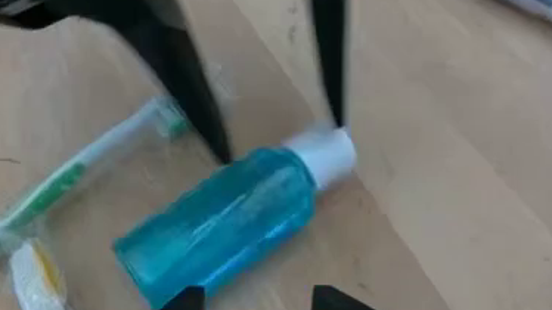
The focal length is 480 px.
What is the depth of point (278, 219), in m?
0.164
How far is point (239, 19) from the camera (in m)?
0.246
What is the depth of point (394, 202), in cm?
17.6
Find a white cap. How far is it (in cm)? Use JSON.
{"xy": [322, 146], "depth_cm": 17.3}
